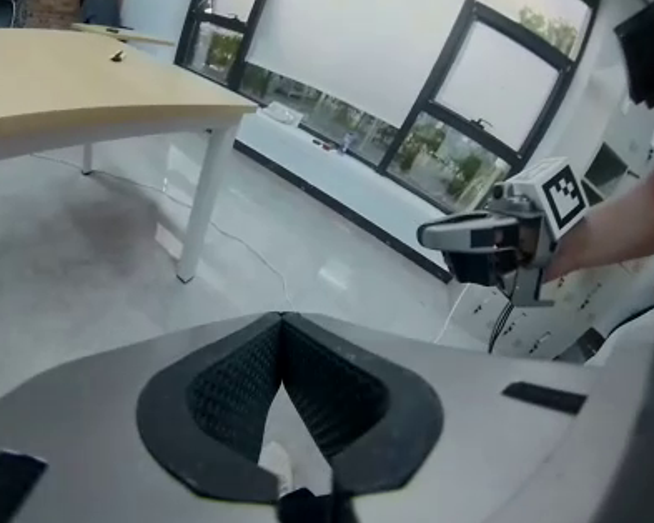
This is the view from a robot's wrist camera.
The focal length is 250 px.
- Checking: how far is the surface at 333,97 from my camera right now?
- Roughly 2.07 metres from the viewpoint.
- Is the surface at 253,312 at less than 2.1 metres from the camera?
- yes
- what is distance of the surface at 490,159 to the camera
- I'd say 2.04 metres.
